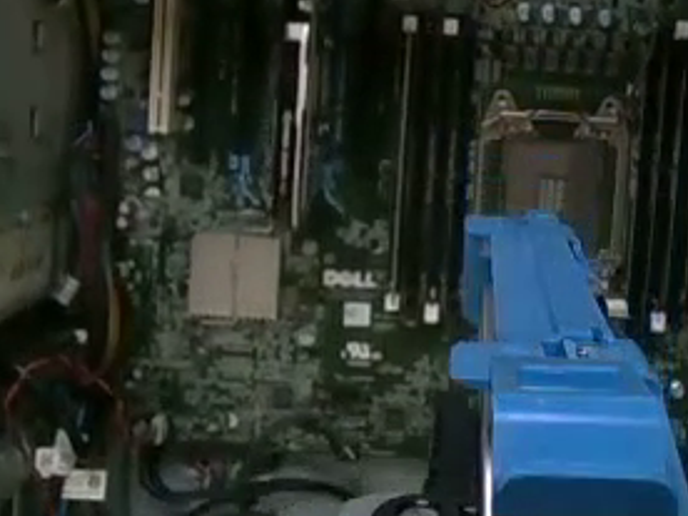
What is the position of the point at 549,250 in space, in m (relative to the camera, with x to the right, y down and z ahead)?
(0.042, -0.001, 0.196)

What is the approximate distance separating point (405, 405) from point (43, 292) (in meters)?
0.19

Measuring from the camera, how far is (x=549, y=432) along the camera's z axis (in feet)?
0.35

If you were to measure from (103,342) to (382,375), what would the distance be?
14.1cm

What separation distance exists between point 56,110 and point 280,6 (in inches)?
4.60

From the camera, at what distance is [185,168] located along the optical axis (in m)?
0.50

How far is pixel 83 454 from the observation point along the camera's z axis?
48.7 centimetres

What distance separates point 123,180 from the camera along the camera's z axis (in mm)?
506

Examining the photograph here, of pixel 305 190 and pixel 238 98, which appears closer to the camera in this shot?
pixel 305 190

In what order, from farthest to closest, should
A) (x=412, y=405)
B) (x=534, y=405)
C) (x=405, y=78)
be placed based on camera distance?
(x=412, y=405)
(x=405, y=78)
(x=534, y=405)

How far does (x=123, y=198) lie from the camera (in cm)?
50.8

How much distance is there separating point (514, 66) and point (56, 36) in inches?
8.58

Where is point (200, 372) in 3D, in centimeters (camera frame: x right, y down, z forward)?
(-7.2, 5.8, 52.5)

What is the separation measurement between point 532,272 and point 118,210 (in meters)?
0.36

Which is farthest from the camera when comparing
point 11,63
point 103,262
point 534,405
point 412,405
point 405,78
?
point 412,405

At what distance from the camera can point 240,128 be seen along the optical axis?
1.633 feet

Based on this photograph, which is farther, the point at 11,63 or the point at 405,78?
the point at 405,78

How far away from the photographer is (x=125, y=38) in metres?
0.49

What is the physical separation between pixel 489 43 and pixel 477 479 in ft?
1.27

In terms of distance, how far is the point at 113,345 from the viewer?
46.1 centimetres

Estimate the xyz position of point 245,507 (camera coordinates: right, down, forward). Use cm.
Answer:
(-4.9, 12.7, 53.0)

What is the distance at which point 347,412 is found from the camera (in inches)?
20.59
